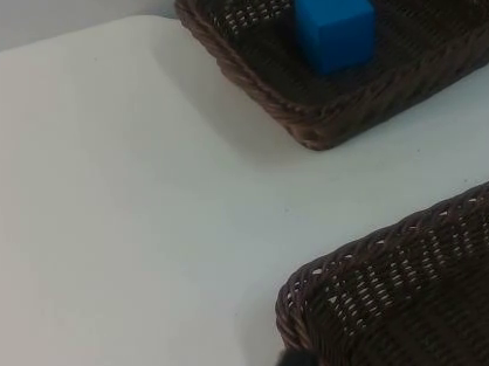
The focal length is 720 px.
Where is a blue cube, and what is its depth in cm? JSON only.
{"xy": [335, 16], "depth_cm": 56.2}
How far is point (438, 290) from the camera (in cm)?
47.8
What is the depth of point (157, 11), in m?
0.675
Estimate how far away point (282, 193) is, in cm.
54.3
